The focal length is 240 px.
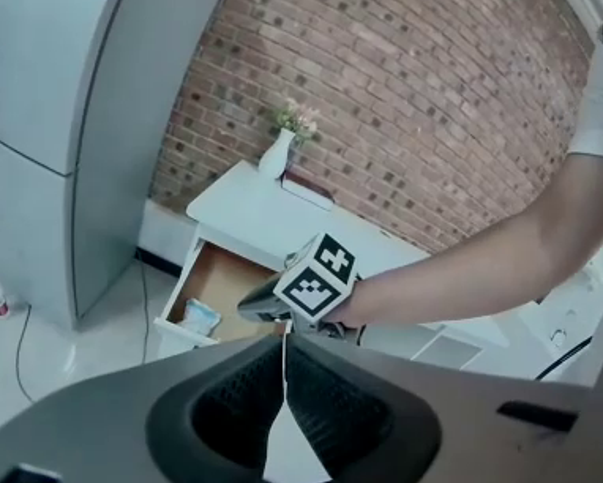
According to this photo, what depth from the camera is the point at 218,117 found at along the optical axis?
1.00m

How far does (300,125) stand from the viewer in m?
0.93

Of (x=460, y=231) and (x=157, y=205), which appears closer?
(x=157, y=205)

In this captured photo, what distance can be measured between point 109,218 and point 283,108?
0.86 meters

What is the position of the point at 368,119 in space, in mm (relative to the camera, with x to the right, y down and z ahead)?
(326, -575, 1034)

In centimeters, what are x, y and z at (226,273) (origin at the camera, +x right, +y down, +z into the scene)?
(-24.4, 10.9, 76.2)

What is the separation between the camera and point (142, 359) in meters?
0.89

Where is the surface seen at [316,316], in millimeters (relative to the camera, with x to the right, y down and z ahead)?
(19, 92, 290)

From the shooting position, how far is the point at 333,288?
270 mm

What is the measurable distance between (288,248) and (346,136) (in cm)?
72.2

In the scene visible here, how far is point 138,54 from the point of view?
0.48 m

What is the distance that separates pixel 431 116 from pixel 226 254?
3.789ft

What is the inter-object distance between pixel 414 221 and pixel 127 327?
159.7cm

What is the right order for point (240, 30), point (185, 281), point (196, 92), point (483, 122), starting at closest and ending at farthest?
point (185, 281), point (240, 30), point (196, 92), point (483, 122)

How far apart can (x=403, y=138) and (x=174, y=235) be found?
135.6 centimetres

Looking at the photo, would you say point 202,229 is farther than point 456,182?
No

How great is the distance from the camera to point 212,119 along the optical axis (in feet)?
3.27

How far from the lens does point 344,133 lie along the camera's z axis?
1.06 meters

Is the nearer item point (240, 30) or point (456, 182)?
point (240, 30)

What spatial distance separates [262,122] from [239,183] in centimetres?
40.8

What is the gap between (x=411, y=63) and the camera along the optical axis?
0.91m

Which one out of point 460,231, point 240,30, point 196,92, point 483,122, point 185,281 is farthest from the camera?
point 460,231

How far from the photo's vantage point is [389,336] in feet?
3.45
